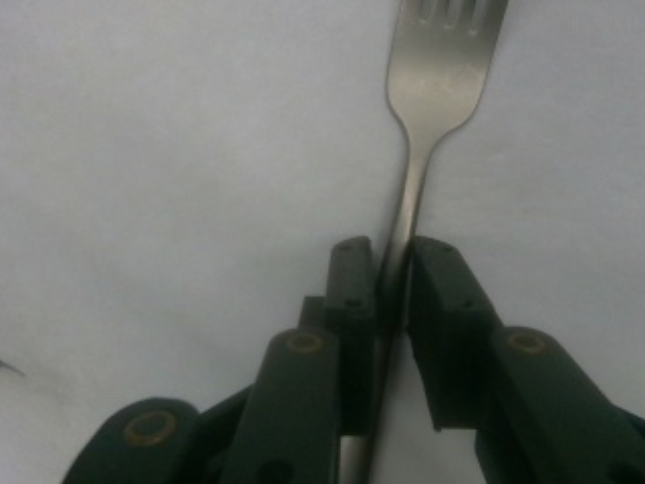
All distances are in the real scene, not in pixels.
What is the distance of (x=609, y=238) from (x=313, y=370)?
8.8 cm

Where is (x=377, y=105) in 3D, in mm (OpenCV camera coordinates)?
(14, -34, 107)

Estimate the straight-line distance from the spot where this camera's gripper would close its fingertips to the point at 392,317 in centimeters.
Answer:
2.0

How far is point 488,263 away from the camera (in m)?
0.109

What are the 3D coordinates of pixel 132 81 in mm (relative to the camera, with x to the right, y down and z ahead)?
(-47, -40, 113)

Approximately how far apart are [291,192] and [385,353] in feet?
0.151

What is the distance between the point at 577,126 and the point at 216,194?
9.1 centimetres

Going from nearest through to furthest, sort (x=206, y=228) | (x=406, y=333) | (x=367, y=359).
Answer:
(x=367, y=359) → (x=406, y=333) → (x=206, y=228)

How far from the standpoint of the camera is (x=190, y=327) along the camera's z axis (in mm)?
118

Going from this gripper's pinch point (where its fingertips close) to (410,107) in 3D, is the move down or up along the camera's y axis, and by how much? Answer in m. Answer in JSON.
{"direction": "up", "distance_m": 0.035}

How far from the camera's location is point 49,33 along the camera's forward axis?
0.113m

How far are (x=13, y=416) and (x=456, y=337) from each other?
0.125 m

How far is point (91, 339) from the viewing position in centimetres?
12.1

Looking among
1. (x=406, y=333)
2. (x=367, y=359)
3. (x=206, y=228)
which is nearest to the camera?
(x=367, y=359)

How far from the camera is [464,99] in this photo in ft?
0.289

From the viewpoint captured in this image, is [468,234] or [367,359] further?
[468,234]

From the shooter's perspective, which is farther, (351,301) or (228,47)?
(228,47)

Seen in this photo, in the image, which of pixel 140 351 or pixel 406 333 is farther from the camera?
pixel 140 351

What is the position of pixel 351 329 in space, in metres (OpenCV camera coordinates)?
(0.005, 0.014, 0.070)

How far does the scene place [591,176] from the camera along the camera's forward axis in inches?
4.09

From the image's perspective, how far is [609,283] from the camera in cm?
10.6

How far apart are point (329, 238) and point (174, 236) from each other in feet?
0.132

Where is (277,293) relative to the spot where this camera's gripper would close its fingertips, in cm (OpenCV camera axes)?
(-2.8, 0.7, 0.4)

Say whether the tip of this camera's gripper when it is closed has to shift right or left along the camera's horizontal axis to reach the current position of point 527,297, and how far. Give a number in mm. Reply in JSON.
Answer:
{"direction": "right", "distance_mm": 36}

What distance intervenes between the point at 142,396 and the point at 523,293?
0.105 m

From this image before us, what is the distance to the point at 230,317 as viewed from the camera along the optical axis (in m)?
0.117

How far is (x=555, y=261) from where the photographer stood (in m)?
0.107
